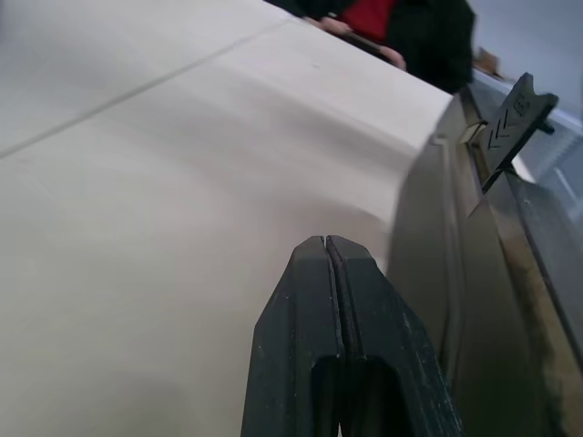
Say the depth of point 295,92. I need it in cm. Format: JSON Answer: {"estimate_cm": 35.0}
